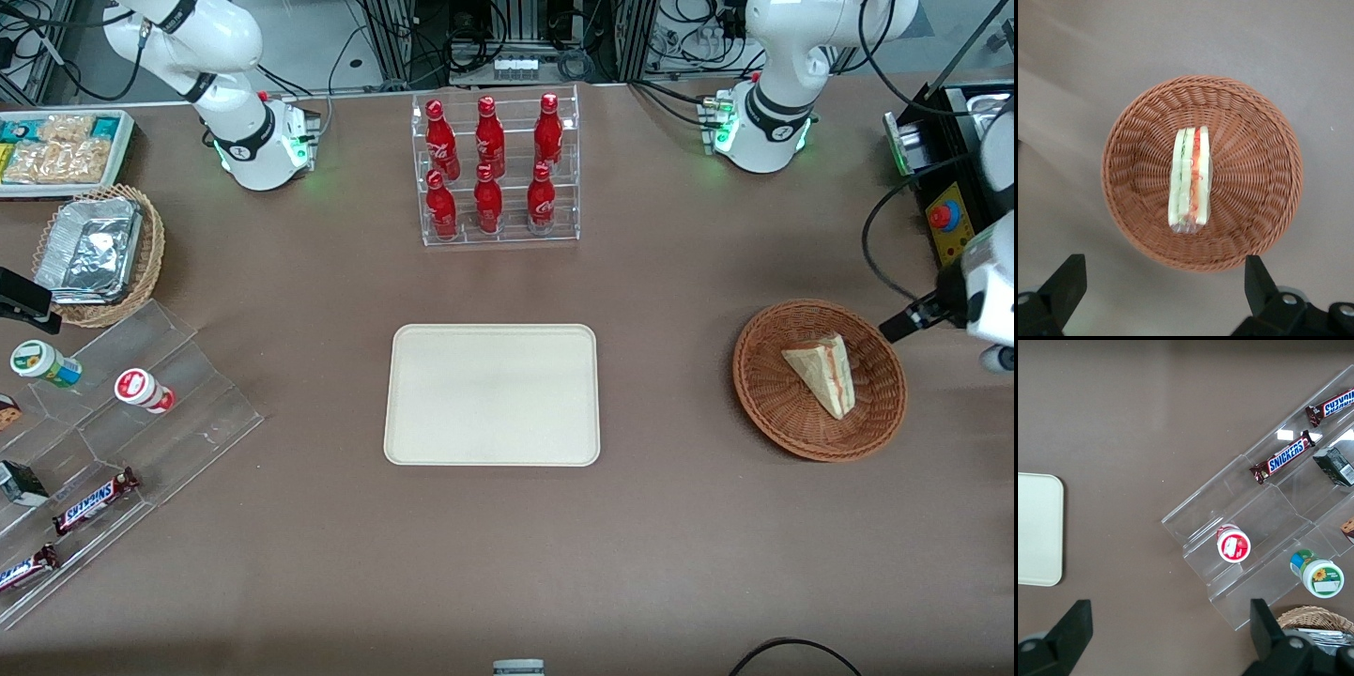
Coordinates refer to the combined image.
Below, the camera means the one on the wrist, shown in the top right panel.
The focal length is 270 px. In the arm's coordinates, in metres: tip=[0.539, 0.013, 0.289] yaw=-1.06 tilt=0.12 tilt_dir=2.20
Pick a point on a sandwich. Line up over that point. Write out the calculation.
Sandwich: pixel (1191, 178)
Spot straight below the gripper: (1194, 186)
Error right in the picture ≈ -0.005 m
Error up in the picture ≈ 0.008 m
Picture right, in the arm's axes = (cos(yaw), sin(yaw)) = (cos(-1.06), sin(-1.06)) = (0.489, -0.872)
Picture up, in the arm's axes = (-sin(yaw), cos(yaw)) = (0.872, 0.489)
Move = error right × picture right + error up × picture up = -0.005 × (0.489, -0.872) + 0.008 × (0.872, 0.489) = (0.005, 0.008) m
Goal = tip + move = (0.539, 0.013) + (0.005, 0.008) = (0.544, 0.021) m
Distance to move = √(0.005² + 0.008²) = 0.009 m
Lined up before moving (within 0.02 m)? 0.009 < 0.02, so yes
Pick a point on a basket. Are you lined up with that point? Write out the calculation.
Basket: pixel (1263, 176)
Spot straight below the gripper: (1194, 186)
Error right in the picture ≈ 0.101 m
Error up in the picture ≈ -0.003 m
Picture right, in the arm's axes = (cos(yaw), sin(yaw)) = (cos(-1.06), sin(-1.06)) = (0.489, -0.872)
Picture up, in the arm's axes = (-sin(yaw), cos(yaw)) = (0.872, 0.489)
Move = error right × picture right + error up × picture up = 0.101 × (0.489, -0.872) + (-0.003) × (0.872, 0.489) = (0.047, -0.090) m
Goal = tip + move = (0.539, 0.013) + (0.047, -0.090) = (0.586, -0.077) m
Distance to move = √(0.047² + (-0.090)²) = 0.102 m
Lined up (within 0.02 m)? 0.102 ≥ 0.02, so no
